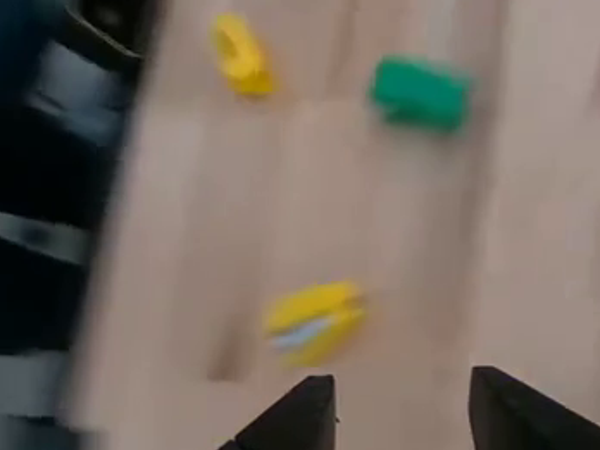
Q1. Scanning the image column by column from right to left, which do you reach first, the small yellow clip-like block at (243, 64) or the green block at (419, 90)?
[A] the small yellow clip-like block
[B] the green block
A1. B

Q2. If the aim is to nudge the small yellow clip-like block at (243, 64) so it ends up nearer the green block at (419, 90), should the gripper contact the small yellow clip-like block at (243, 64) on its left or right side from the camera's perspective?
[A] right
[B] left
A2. B

